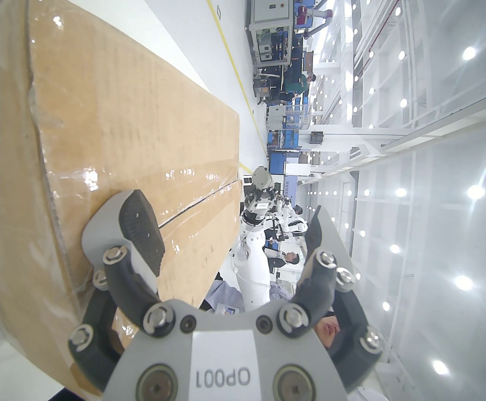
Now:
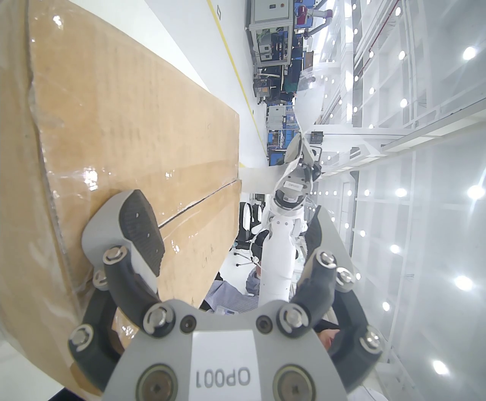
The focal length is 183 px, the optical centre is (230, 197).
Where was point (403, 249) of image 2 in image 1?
[403, 249]
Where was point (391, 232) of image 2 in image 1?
[391, 233]
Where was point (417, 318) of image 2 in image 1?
[417, 318]
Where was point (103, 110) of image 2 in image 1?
[100, 108]
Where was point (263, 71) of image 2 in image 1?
[263, 71]
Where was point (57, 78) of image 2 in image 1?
[55, 76]
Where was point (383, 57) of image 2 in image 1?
[383, 57]
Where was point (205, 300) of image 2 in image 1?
[205, 300]
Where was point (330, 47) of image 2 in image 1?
[330, 47]
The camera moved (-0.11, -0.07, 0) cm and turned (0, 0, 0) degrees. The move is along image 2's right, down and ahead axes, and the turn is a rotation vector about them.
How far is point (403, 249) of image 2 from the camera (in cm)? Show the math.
Same point in image 1: (403, 249)
Lens distortion: too large to triangulate
Depth: about 392.9 cm
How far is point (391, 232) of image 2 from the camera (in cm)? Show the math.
Same point in image 1: (391, 233)
Lens distortion: too large to triangulate
Depth: about 428.1 cm
